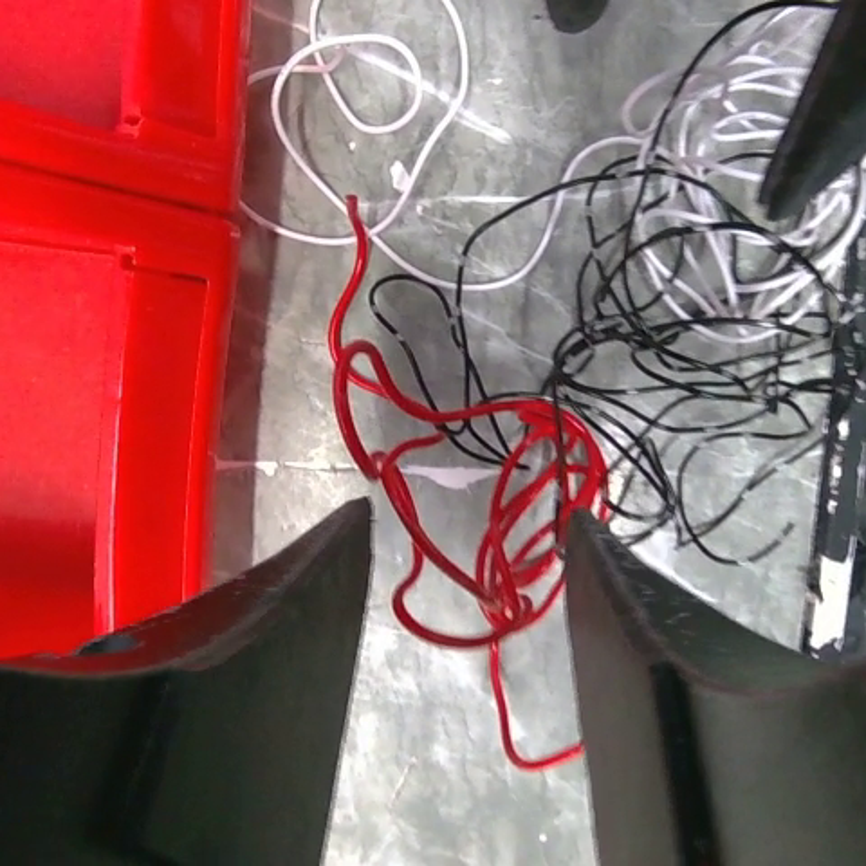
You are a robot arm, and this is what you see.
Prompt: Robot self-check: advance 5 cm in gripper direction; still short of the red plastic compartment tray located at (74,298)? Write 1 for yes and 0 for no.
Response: 1

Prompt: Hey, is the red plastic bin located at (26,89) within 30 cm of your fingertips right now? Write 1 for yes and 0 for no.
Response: 1

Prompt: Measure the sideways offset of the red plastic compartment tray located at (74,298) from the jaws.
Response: 11.3 cm to the left.

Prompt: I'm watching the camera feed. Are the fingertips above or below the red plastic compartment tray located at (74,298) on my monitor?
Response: Below.

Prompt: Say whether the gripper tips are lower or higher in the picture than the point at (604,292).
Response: Lower.

